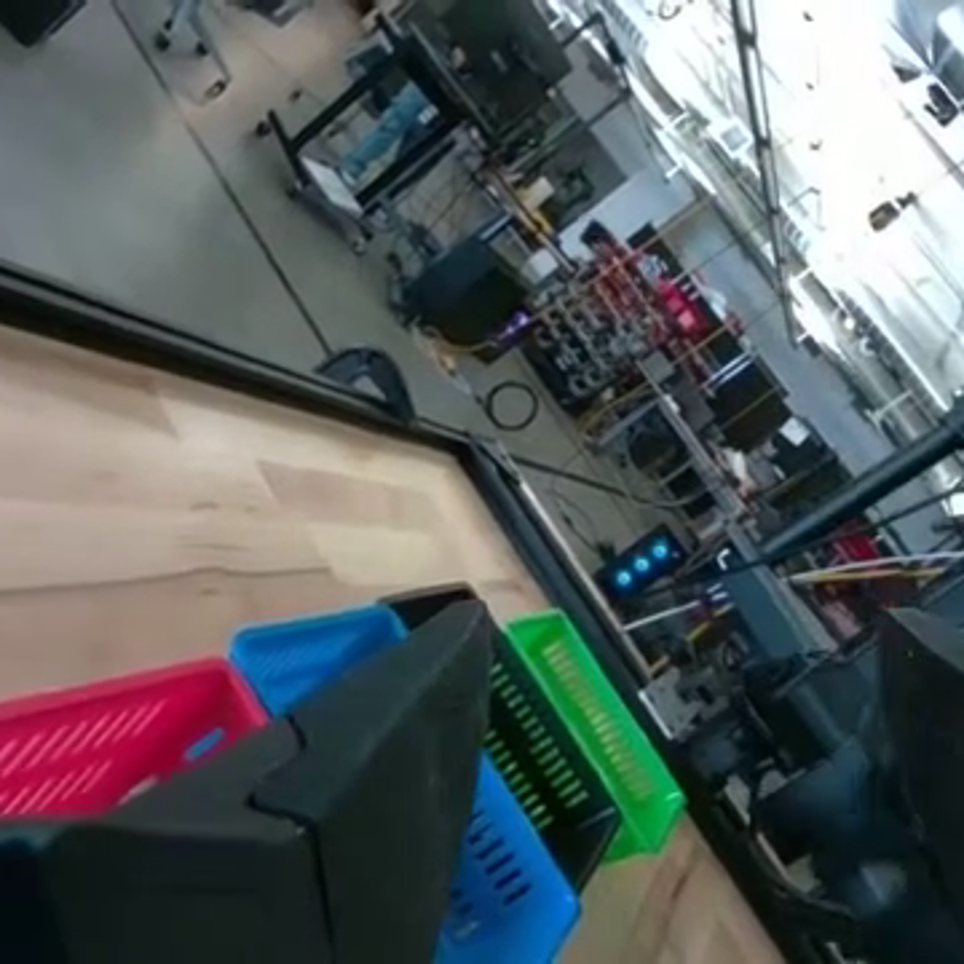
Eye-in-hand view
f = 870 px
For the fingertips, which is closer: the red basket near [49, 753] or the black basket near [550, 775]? the red basket
